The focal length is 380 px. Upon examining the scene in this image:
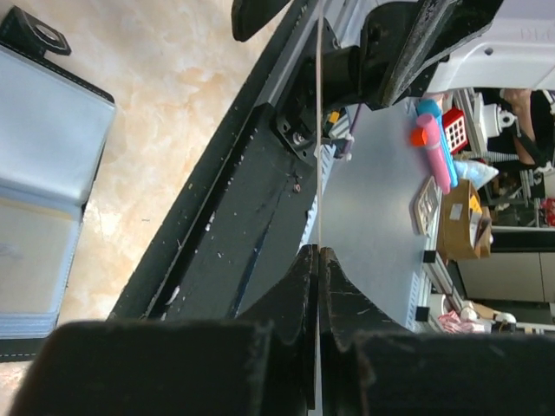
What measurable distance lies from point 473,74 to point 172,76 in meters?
0.273

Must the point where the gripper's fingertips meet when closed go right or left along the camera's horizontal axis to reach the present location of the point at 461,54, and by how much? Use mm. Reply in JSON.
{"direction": "right", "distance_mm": 154}

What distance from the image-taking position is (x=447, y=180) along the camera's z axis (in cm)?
82.9

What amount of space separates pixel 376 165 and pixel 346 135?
0.112 meters

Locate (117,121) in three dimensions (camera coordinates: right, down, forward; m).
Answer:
(-0.104, -0.056, 0.256)

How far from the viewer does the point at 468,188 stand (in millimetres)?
899

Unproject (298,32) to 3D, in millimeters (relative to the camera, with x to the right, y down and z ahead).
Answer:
(26, -204, 435)

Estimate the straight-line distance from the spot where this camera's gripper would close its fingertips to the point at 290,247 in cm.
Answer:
24.1

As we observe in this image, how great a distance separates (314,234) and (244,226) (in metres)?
0.115

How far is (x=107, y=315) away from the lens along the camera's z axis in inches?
9.57

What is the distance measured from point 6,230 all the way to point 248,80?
238 mm

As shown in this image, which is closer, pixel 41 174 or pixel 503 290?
pixel 41 174

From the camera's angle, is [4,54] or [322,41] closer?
[4,54]

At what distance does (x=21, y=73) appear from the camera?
0.641 feet

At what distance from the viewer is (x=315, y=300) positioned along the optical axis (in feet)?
0.298

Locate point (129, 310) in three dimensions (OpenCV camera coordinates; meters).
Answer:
(-0.096, 0.067, 0.256)

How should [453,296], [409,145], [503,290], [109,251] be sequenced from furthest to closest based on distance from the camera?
[503,290]
[453,296]
[409,145]
[109,251]

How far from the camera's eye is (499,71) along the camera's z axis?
0.333 m

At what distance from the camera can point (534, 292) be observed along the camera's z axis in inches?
135.56

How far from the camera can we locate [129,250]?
257 millimetres

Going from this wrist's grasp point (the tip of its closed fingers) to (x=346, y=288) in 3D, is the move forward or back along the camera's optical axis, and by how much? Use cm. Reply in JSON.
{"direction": "back", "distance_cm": 5.1}

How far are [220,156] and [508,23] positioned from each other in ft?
0.956

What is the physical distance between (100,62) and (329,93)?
0.236m

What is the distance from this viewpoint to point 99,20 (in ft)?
0.820

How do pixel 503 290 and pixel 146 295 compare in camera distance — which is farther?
pixel 503 290

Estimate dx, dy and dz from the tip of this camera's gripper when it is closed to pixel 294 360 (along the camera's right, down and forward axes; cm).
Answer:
(-1.4, -0.1, -10.2)

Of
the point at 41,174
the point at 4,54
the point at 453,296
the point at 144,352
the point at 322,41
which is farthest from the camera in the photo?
the point at 453,296
